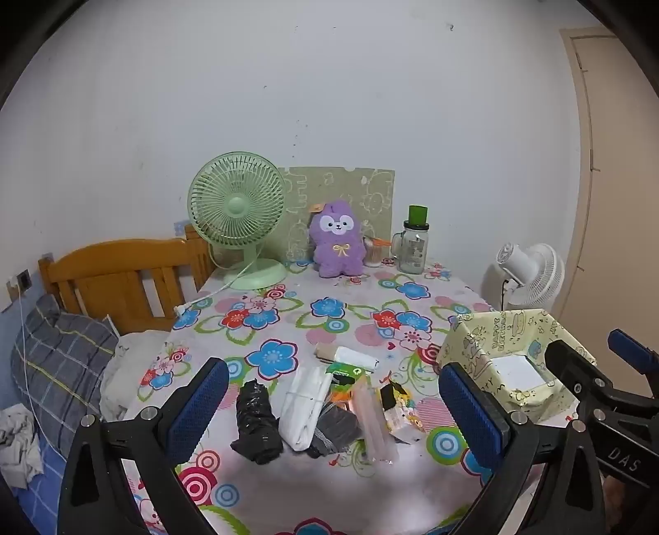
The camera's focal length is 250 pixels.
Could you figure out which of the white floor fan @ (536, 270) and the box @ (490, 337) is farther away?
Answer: white floor fan
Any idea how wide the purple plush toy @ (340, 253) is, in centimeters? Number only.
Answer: 12.5
